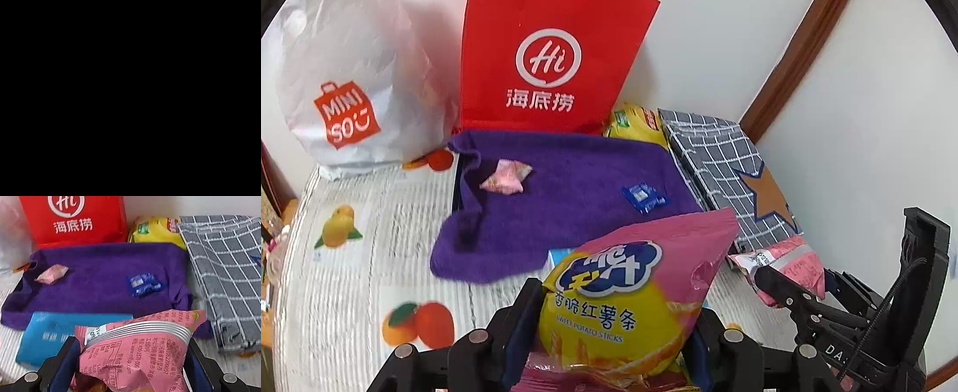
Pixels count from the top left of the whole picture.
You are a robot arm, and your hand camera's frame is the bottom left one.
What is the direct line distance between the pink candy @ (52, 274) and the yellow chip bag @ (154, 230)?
The pink candy @ (52, 274) and the yellow chip bag @ (154, 230) are 25.0 cm apart.
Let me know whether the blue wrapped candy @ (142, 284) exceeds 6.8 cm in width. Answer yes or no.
No
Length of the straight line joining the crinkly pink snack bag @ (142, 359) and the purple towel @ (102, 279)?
The distance of the crinkly pink snack bag @ (142, 359) from the purple towel @ (102, 279) is about 31.2 cm.
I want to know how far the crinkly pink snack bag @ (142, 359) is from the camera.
In camera coordinates, the crinkly pink snack bag @ (142, 359) has a depth of 7.9 cm.
